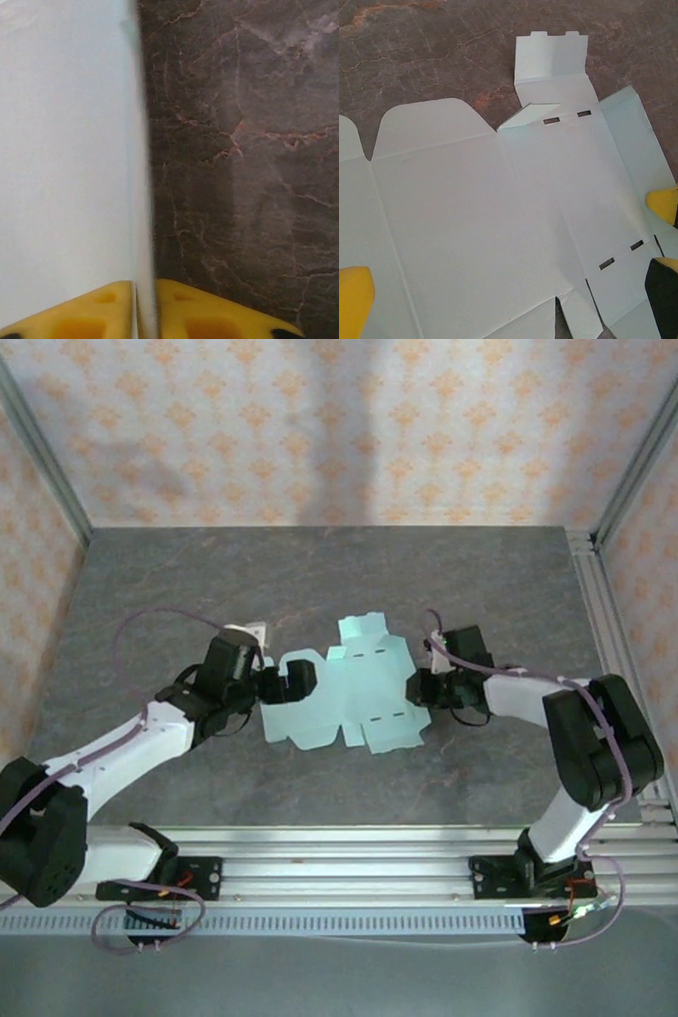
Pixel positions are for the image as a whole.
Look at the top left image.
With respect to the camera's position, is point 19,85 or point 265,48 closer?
point 265,48

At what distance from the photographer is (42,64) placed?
0.401 feet

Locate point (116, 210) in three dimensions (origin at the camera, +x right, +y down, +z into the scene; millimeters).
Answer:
(-18, 14, 108)

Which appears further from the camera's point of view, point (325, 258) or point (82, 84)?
point (82, 84)

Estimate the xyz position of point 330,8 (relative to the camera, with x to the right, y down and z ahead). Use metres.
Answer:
(0.040, -0.041, 0.087)

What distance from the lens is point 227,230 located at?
95mm

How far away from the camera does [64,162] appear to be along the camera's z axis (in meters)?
0.117

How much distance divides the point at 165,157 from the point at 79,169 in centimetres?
3.2

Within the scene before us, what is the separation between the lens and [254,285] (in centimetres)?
9.2

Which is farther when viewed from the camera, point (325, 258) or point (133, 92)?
point (133, 92)

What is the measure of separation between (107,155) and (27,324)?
0.192 ft

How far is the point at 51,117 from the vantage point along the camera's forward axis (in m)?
0.120

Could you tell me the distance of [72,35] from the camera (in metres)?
0.117

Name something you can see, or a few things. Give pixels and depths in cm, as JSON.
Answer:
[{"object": "paper box", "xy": [37, 181], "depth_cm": 12.2}]

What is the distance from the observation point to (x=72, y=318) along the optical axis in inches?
2.74

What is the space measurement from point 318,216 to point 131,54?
0.074 metres

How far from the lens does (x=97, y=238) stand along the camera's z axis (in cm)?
11.1

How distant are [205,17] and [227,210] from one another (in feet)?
0.187
